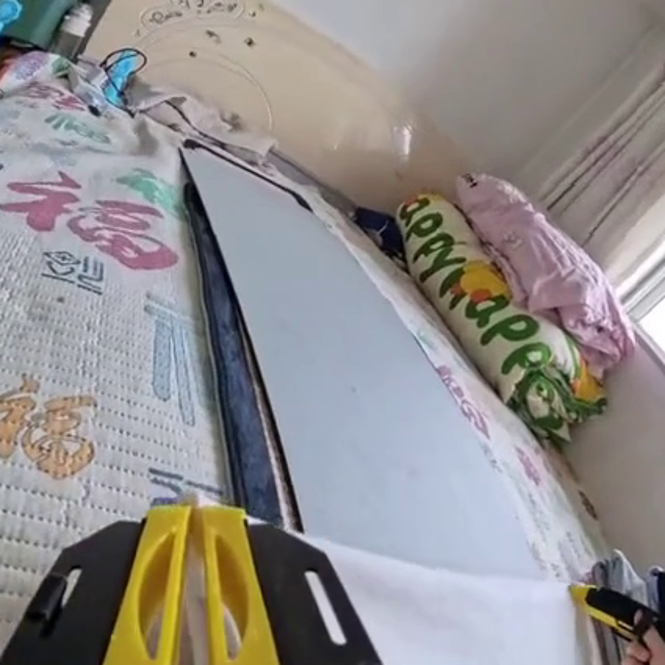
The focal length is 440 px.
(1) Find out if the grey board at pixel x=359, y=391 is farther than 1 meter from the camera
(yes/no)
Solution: no
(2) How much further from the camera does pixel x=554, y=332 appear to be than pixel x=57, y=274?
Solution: about 1.368 meters
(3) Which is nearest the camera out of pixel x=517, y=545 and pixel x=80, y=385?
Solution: pixel x=80, y=385
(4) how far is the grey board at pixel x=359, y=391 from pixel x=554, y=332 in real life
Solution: about 1.451 meters
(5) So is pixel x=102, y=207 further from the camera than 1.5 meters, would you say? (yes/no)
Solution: no
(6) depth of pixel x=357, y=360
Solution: about 0.777 meters
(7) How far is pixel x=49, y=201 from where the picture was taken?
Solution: about 0.615 meters
